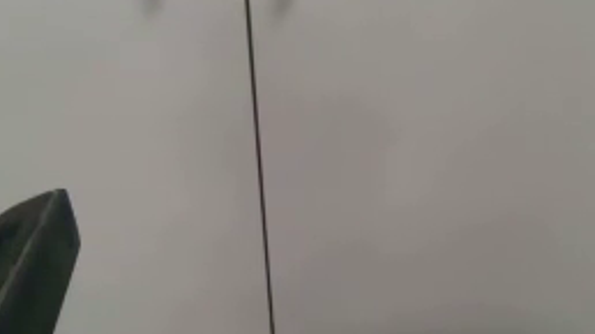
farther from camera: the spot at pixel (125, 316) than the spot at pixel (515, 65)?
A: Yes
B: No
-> A
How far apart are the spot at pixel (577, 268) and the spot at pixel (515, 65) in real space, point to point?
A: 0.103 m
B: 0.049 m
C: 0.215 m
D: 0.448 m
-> C
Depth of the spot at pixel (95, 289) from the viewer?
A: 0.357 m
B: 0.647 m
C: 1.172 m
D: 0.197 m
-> B
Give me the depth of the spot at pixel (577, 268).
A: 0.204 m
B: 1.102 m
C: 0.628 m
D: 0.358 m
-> C
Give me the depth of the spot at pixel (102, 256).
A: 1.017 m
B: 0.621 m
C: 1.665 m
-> B
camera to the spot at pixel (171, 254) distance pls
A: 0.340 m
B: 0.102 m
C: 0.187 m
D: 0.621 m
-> D
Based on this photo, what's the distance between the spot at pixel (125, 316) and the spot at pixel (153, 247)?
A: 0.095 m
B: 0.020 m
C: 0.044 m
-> A
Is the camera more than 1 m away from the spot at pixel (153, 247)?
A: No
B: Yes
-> A
